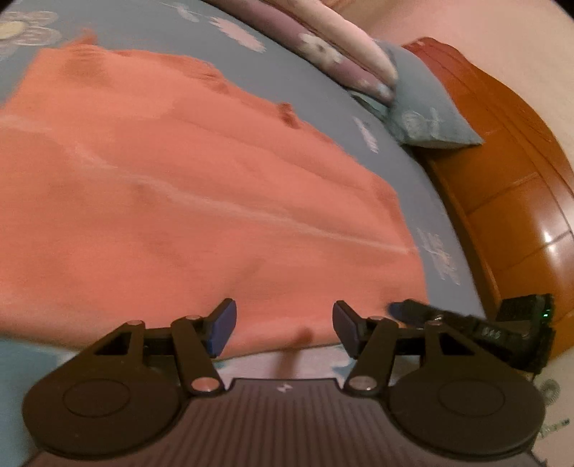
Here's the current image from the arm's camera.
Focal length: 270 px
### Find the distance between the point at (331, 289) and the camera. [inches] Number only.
8.9

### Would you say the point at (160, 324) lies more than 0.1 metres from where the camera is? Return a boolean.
true

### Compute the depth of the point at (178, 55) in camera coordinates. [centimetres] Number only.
24.1

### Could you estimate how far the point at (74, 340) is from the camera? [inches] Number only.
3.5

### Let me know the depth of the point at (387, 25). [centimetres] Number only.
146.1

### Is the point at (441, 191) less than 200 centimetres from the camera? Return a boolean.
true

